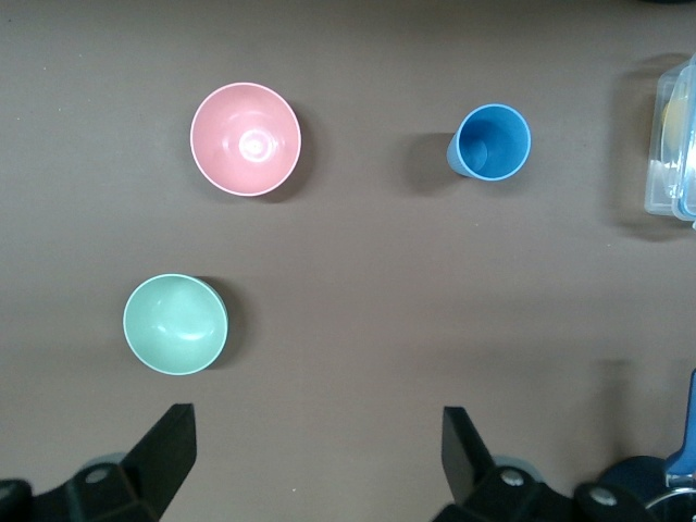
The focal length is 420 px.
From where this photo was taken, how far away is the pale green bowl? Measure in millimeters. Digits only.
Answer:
589
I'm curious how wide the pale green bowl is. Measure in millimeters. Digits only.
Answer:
134
